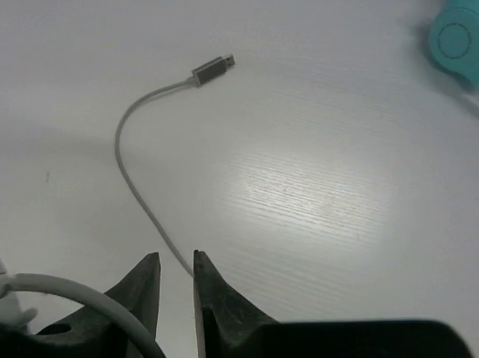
Operator: What is the lateral distance, with direction, from the gripper tips to the ear cup at (453, 38)?
Robot: right: 25.8 centimeters
Operator: If the hand keeps moving straight where it points, how far until the fingertips are level with the ear cup at (453, 38)?
Robot: around 26.3 centimeters
